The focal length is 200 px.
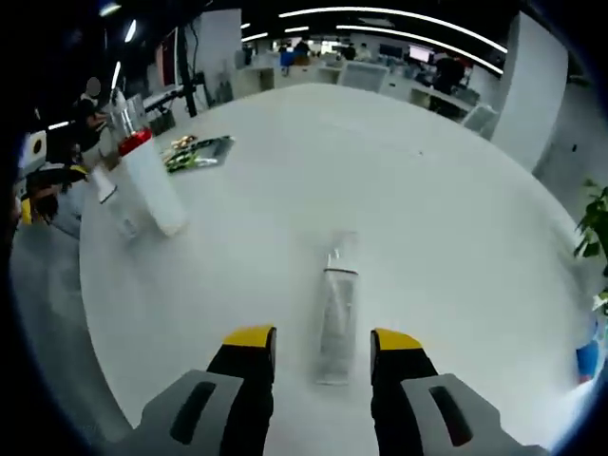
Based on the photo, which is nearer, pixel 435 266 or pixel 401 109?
pixel 435 266

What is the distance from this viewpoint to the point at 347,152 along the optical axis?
0.32 m

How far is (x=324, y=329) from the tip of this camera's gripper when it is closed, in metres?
0.01

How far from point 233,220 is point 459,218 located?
0.967ft

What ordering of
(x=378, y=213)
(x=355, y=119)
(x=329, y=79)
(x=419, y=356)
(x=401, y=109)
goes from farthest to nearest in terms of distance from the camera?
1. (x=329, y=79)
2. (x=401, y=109)
3. (x=355, y=119)
4. (x=378, y=213)
5. (x=419, y=356)

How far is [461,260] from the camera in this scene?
186 mm

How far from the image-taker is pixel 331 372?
10.3 centimetres

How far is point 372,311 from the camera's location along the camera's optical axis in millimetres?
155

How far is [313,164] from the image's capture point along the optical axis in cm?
28.6

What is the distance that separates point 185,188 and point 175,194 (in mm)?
94

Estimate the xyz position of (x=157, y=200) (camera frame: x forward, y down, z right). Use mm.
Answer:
(155, -36, -160)

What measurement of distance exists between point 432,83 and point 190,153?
342.8 cm

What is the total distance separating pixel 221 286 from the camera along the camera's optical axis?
0.16 metres

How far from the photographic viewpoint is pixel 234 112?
491mm

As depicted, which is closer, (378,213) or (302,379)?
(302,379)

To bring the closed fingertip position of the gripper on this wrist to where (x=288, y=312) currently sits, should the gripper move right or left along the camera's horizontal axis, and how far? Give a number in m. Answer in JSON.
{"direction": "left", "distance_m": 0.033}

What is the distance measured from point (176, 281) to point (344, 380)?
174mm

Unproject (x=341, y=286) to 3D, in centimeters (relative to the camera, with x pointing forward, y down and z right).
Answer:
(13.8, 3.5, 1.8)

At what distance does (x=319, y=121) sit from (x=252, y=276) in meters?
0.39

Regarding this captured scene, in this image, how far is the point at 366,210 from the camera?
0.23m

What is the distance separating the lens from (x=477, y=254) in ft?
0.63

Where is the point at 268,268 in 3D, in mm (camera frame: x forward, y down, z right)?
(178, 29, -43)

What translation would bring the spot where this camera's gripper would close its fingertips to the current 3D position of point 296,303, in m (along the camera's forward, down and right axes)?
(0.031, 0.000, -0.027)

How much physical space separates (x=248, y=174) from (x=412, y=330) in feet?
0.91

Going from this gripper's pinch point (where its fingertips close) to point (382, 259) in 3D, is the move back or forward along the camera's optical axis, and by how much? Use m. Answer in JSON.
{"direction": "forward", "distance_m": 0.059}

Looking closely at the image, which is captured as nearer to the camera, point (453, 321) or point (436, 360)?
point (436, 360)

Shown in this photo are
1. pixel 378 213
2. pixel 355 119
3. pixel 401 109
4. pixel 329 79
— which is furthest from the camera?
pixel 329 79
